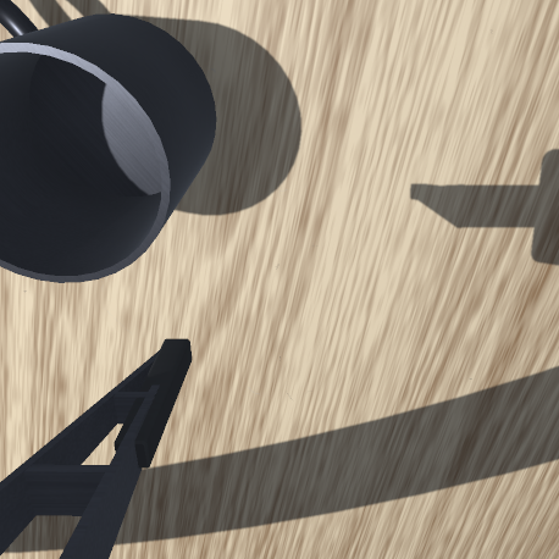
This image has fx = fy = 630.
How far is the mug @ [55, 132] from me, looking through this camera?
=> Looks like 11.8in.
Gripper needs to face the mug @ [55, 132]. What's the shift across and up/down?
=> Go 5.9in to the left and 0.8in up.
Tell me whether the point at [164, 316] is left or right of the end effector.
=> The point at [164, 316]? left.
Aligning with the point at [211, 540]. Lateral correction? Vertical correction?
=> 4.0in to the left and 10.1in down to line up with the point at [211, 540].
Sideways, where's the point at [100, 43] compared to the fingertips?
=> I'd say 3.9in to the left.
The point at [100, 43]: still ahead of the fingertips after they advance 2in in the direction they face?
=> Yes
